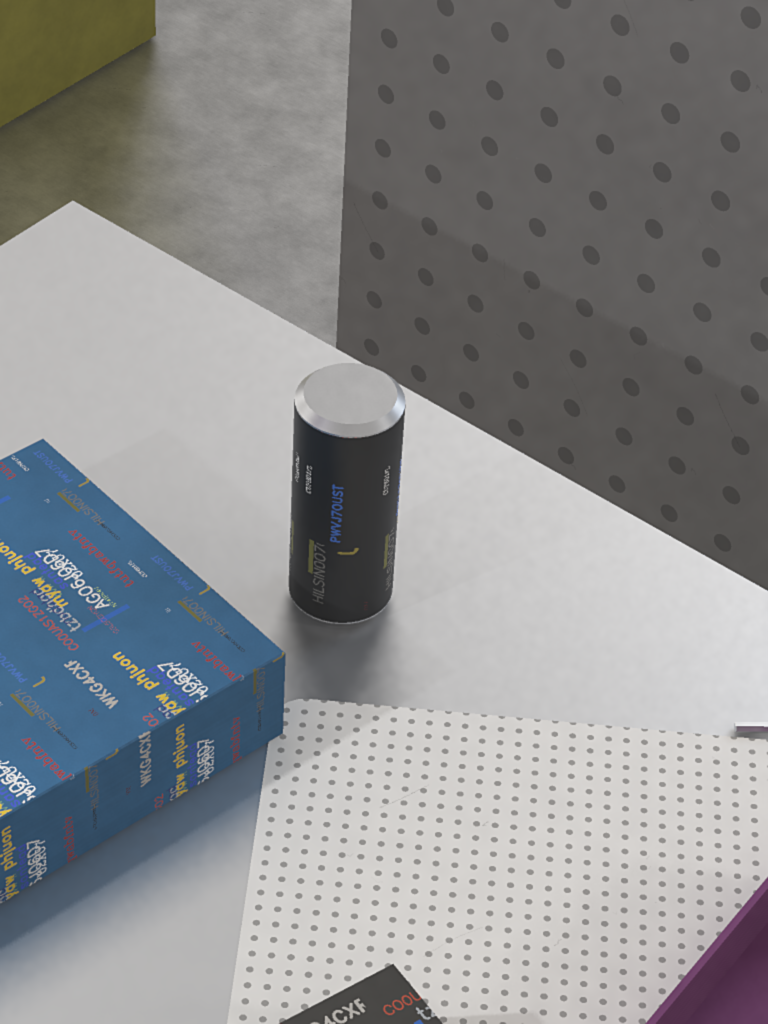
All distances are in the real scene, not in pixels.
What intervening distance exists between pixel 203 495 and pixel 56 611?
169 mm

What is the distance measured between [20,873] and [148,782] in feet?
0.240

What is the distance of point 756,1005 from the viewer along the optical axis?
1.176 metres

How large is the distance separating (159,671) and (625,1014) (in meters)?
0.264

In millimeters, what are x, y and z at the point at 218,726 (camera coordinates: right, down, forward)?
(-77, 100, 1242)

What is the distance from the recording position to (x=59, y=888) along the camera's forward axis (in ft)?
3.969

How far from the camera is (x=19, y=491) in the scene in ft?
4.323

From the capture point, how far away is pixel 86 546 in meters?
1.291

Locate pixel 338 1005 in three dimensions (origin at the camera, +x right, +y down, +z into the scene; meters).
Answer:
(-0.019, 0.208, 1.118)

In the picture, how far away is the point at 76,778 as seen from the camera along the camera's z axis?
3.893ft

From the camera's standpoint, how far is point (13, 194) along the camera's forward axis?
3.134m

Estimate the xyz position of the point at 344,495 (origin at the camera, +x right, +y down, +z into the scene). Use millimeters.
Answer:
(-19, -8, 1276)

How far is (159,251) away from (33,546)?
0.320 m

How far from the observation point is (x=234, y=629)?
1255mm

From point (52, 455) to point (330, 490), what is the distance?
156 mm

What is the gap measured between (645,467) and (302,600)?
522 millimetres

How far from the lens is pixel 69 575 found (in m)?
1.276

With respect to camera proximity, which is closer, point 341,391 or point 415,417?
point 341,391

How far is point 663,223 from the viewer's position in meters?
1.675
